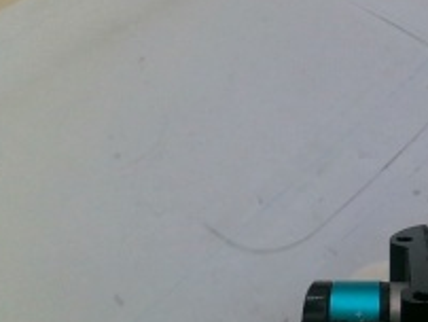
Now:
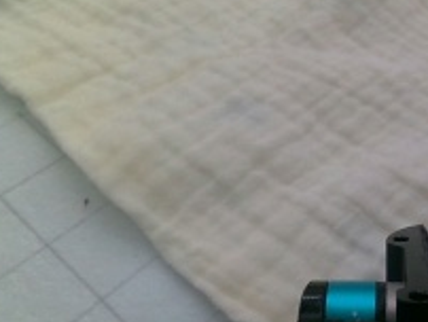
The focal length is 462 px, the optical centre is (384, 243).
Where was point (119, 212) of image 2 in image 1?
out of view
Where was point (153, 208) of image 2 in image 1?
out of view
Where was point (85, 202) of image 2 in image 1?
out of view
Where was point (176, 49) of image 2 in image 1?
out of view
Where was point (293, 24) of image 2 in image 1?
out of view
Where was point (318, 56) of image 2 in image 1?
out of view
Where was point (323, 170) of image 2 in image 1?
out of view
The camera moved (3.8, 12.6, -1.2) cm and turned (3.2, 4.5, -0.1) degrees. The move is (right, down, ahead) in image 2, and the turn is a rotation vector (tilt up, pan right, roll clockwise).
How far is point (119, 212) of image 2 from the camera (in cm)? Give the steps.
Match in image 1: out of view, so can't triangulate
Depth ~ 12.9 cm
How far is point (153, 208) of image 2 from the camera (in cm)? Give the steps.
Match in image 1: out of view, so can't triangulate
Depth ~ 13.0 cm
